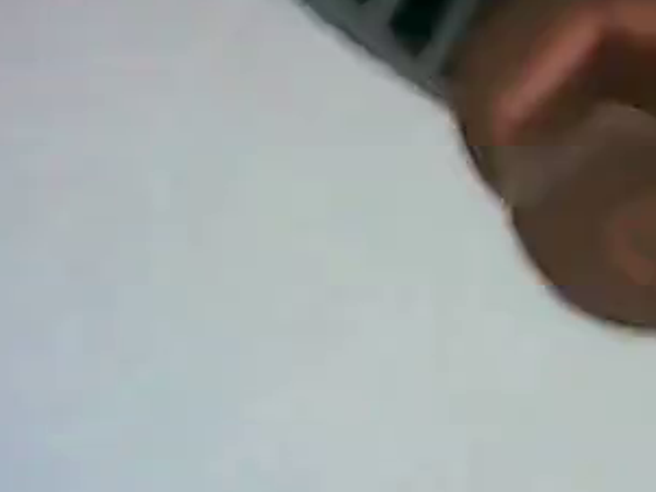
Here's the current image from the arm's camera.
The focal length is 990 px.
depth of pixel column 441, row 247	29 centimeters.
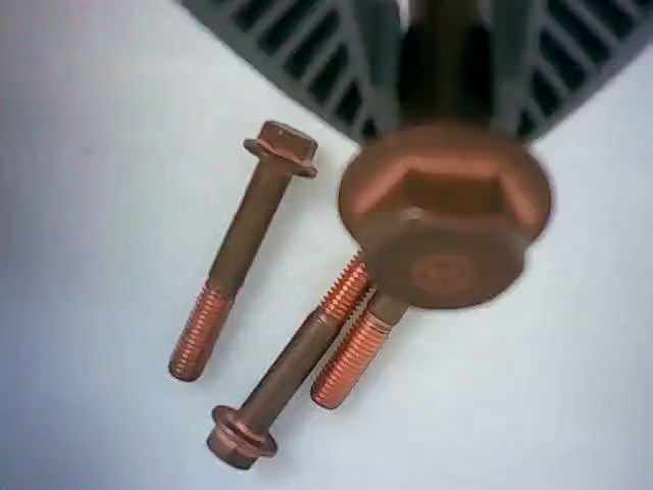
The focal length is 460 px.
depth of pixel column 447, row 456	27 centimeters.
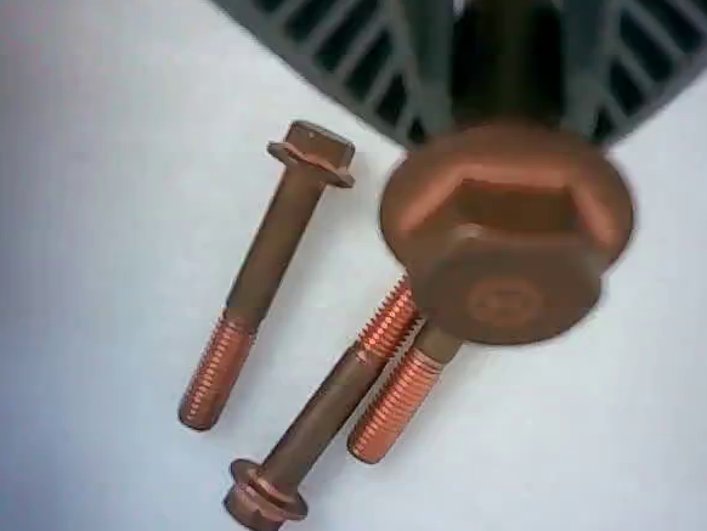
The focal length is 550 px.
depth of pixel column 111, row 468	25 centimeters.
